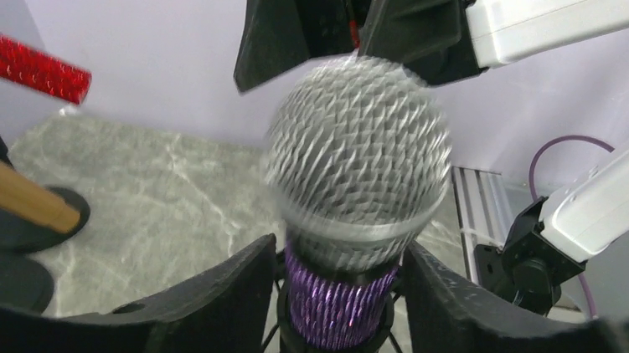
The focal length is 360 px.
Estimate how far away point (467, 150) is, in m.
0.65
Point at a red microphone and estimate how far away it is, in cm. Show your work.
Position in the image: (30, 67)
Opposite edges: (32, 89), (47, 54)
Apparent size = sqrt((47 - 32)^2 + (89 - 54)^2) = 38 px
Physical size ≈ 3.6 cm
Depth = focal length * physical size / apparent size = 360 * 3.6 / 38 = 34.1 cm
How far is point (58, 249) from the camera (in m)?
0.43
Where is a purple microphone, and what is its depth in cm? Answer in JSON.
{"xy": [358, 154], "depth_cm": 8.9}
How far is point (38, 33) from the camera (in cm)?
57.1
